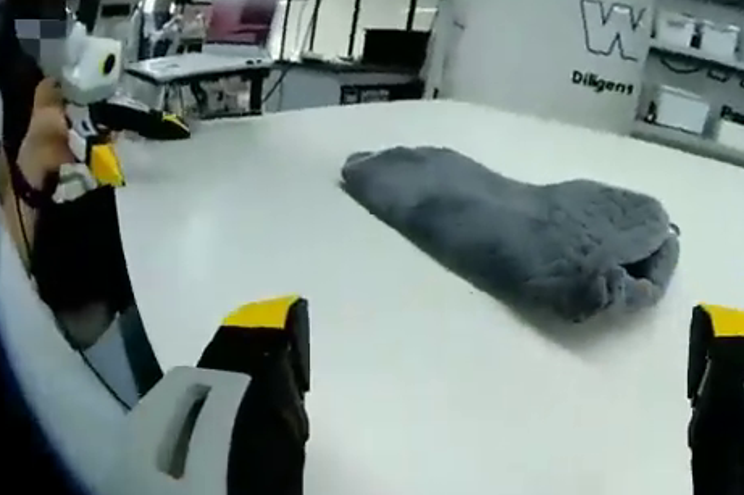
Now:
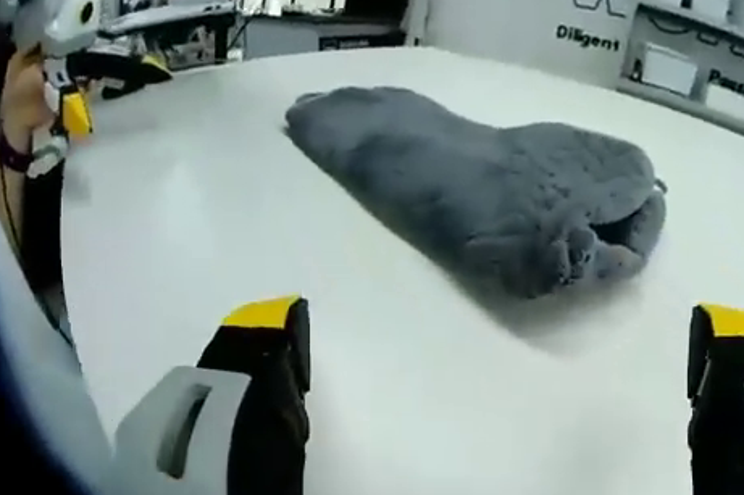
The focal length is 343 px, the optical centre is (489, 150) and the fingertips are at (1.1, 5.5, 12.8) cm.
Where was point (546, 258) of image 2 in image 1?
[591, 291]
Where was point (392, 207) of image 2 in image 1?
[455, 255]
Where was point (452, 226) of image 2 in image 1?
[512, 270]
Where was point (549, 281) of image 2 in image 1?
[594, 307]
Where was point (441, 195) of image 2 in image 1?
[500, 246]
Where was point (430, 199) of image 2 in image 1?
[489, 249]
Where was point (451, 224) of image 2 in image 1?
[511, 269]
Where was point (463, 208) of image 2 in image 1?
[519, 256]
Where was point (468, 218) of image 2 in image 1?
[523, 264]
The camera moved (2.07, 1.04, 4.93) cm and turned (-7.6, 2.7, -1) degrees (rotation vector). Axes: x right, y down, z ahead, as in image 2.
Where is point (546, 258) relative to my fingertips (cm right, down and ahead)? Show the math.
Same point in image 1: (591, 291)
Lens distortion: too large to triangulate
Estimated depth ≈ 14.5 cm
Right of the camera ≈ 2.5 cm
Down from the camera ≈ 4.8 cm
From the fingertips = (right, down, depth) − fingertips = (2.5, 4.8, 14.5) − (1.1, 5.5, 12.8) = (1.4, -0.7, 1.7) cm
Would the fingertips close on that exact spot? no
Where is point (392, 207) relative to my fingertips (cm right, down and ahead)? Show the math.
Same point in image 1: (455, 255)
Lens distortion: small
With the camera's turn undone = (455, 255) rotated by (7.6, -2.7, 1) degrees = (438, 207)
Parallax in x = 438 − 392 = 46 px
Pixels from centre = 438 − 489 = -51 px
Depth = (focal length × move right − pixels from centre × move ahead) / parallax = (343 × 2.07 − (-51) × 4.93) / 46 = (710.01 − (-251.43)) / 46 = 961.44 / 46 = 20.9 cm
Right of the camera ≈ -6.1 cm
Down from the camera ≈ 3.6 cm
From the fingertips = (right, down, depth) − fingertips = (-6.1, 3.6, 20.9) − (1.1, 5.5, 12.8) = (-7.2, -1.9, 8.1) cm
Would the fingertips close on that exact spot? no
